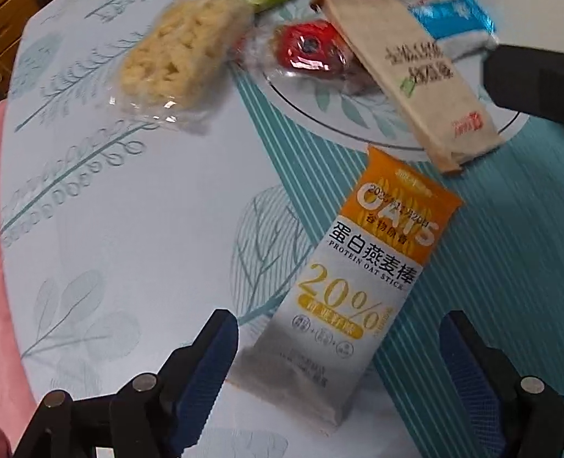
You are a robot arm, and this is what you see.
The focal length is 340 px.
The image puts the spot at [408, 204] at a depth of 14.1 centimetres.
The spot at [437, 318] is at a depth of 14.5 centimetres.
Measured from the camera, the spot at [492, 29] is 17.5 centimetres away.
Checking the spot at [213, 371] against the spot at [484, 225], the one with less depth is the spot at [213, 371].
